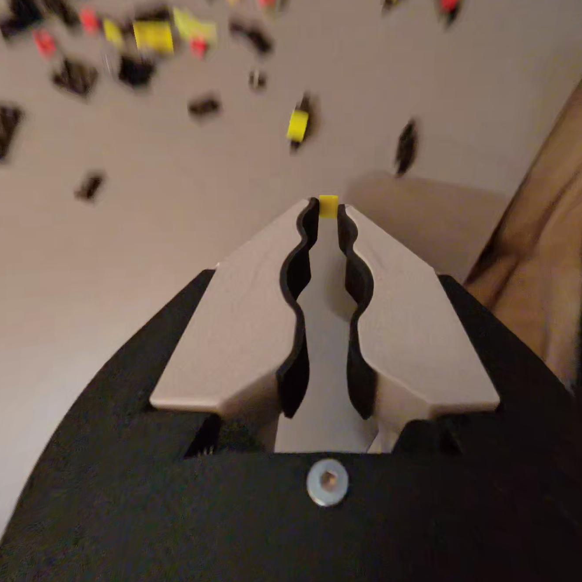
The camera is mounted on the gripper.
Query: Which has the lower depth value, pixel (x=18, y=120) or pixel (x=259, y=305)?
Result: pixel (x=259, y=305)
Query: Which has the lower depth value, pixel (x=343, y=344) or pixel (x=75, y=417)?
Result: pixel (x=75, y=417)
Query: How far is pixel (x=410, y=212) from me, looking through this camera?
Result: 6.8 in
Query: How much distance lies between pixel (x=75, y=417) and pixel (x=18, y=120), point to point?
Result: 7.0 in
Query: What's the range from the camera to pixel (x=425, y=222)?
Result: 6.8 in
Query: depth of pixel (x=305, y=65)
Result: 6.6 in
